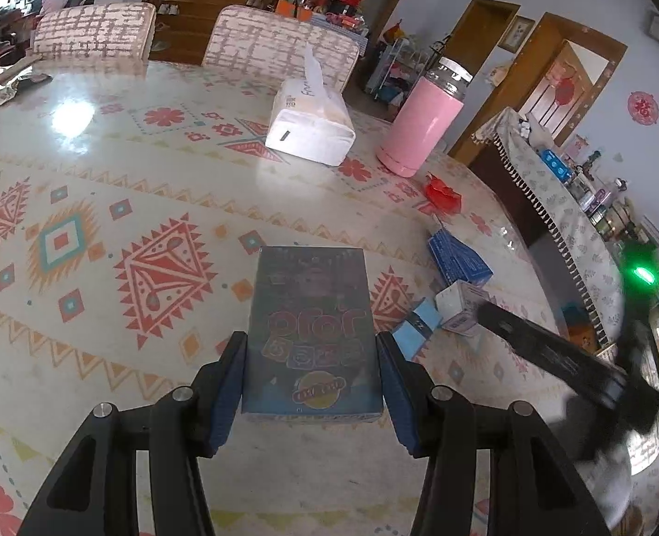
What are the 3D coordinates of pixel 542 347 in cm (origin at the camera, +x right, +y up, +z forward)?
(12.9, -4.8, 13.2)

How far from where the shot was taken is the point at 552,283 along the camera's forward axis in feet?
4.493

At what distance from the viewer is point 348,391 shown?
3.95 inches

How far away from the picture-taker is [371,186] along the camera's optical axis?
13.49 inches

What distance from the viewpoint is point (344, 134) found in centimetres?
29.4

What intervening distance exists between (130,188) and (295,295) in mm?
186

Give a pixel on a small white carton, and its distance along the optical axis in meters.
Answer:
(459,307), 0.231 meters

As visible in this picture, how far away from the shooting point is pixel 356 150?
1.283 ft

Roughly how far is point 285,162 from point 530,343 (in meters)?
0.287

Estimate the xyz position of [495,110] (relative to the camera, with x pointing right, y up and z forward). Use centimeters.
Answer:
(155.5, 143.0, 201.0)

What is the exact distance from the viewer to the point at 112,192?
185 mm

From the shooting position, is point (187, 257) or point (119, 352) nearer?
point (119, 352)

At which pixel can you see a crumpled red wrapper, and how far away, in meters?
[443,194], 0.388 meters

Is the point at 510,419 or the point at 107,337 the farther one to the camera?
the point at 107,337

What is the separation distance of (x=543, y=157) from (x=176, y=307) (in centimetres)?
159.3

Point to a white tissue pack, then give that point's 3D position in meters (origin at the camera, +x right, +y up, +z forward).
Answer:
[309,123], at (-0.020, 0.155, 0.280)

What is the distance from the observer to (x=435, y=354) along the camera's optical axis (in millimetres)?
228

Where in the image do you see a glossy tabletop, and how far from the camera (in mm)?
[82, 289], 135 mm

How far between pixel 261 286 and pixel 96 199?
0.178 metres

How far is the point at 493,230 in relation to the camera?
447mm

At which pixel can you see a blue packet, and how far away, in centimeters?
(456, 257), 27.2 centimeters

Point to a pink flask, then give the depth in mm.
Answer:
[421,126], 331 mm

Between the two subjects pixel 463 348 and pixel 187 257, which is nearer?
pixel 187 257
